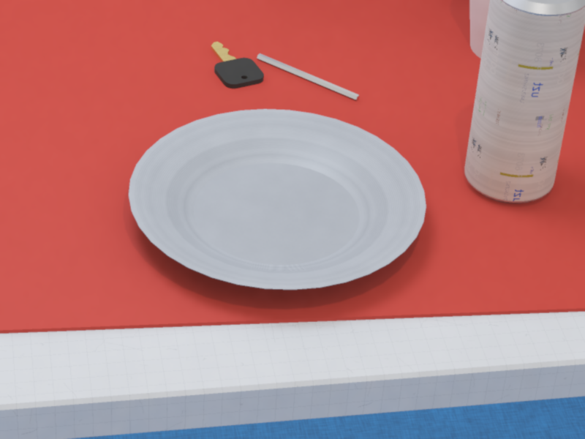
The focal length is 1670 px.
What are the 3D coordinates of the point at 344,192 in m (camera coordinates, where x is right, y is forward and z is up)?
(0.030, 0.965, 0.016)

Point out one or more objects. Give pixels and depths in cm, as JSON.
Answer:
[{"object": "plate", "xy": [277, 199], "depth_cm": 95.5}]

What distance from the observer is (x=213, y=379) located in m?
0.845

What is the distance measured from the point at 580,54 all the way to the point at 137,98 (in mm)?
297

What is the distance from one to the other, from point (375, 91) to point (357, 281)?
188 mm

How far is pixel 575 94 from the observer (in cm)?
106.8

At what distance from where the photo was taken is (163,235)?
2.972 ft

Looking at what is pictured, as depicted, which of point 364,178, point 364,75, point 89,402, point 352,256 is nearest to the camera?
point 89,402

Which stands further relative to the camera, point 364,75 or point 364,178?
point 364,75

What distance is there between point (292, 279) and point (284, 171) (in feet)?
0.361

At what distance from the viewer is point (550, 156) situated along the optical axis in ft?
3.131

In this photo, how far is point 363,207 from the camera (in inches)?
37.47

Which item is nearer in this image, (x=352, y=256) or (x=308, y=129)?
(x=352, y=256)

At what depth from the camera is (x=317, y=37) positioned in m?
1.104

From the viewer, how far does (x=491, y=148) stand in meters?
0.950

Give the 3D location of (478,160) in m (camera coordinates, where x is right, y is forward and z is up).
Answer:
(0.107, 0.962, 0.034)

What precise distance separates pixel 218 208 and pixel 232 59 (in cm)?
15.8

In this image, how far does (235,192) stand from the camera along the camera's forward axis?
3.143 ft
